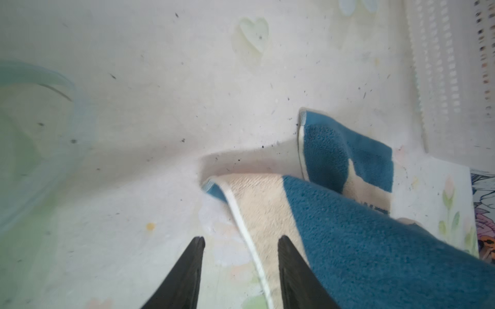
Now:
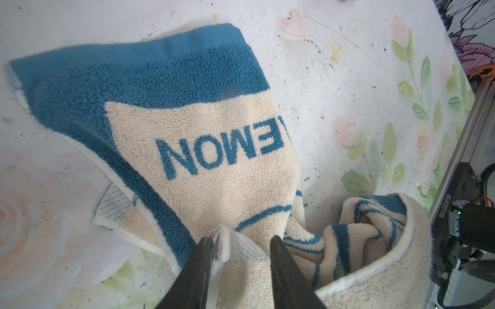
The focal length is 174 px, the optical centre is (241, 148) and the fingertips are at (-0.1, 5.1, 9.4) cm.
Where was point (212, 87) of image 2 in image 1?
[367, 173]
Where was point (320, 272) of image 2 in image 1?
out of view
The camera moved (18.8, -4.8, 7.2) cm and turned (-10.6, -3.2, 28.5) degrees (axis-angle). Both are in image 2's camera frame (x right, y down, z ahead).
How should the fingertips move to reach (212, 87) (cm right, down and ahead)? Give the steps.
Match in image 1: (367, 173)
Lens distortion: small
Corrected for the turn = (367, 173) rotated by (10.6, 3.2, -28.5) degrees = (374, 72)
Disparity in x = 374 - 212 = 162 px
Pixels from centre = 374 - 241 = 133 px
Depth = (focal length * move right - pixels from centre * move ahead) / disparity = (174 * 18.8 - 133 * 7.2) / 162 = (3271.2 - 957.6) / 162 = 2313.6 / 162 = 14.3 cm
Right of the camera ~ -2.4 cm
Down from the camera ~ -4.7 cm
From the fingertips = (right, down, depth) - fingertips = (-2.4, -4.7, 14.3) - (-0.1, 5.1, 9.4) = (-2.3, -9.8, 4.9) cm
Would the fingertips close on that exact spot? no
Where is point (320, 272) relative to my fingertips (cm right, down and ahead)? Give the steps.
Match in image 1: out of view, so can't triangulate
Depth by eye ~ 15.1 cm
Right of the camera ~ 6.9 cm
Down from the camera ~ 10.1 cm
From the fingertips = (right, down, depth) - fingertips = (6.9, 10.1, 15.1) - (-0.1, 5.1, 9.4) = (7.0, 5.0, 5.7) cm
Would the fingertips close on that exact spot? no
